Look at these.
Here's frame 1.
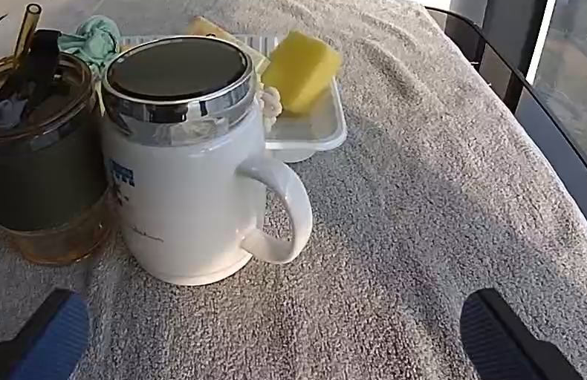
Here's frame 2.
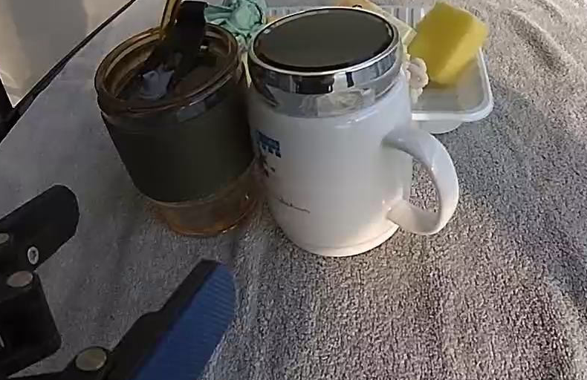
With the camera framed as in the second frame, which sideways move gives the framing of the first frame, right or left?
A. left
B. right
B. right
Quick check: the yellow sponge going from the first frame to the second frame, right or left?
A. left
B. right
B. right
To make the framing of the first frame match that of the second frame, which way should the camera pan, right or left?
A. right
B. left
B. left
